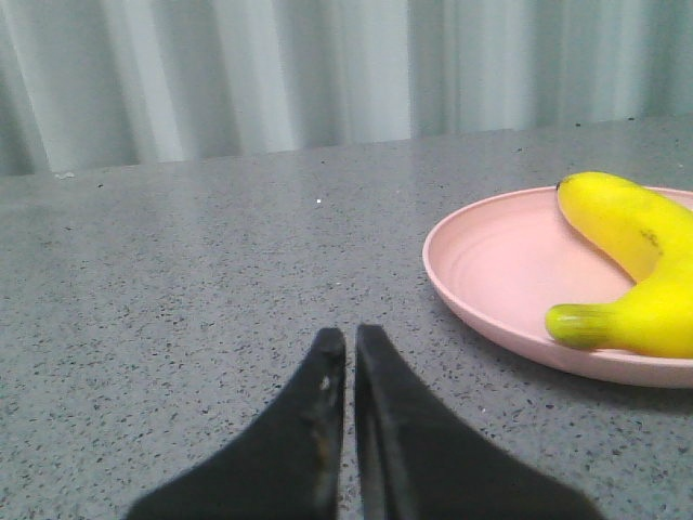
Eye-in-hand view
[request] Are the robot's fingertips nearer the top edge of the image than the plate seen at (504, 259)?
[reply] No.
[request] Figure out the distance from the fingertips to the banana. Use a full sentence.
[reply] From the end effector fingertips to the banana it is 0.224 m.
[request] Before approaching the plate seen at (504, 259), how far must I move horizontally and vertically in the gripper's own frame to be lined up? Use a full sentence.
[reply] It's 0.102 m to the right and 0.059 m down in the gripper's frame.
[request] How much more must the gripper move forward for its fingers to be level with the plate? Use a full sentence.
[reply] The remaining forward travel before the fingers are even with the plate is 0.213 m.
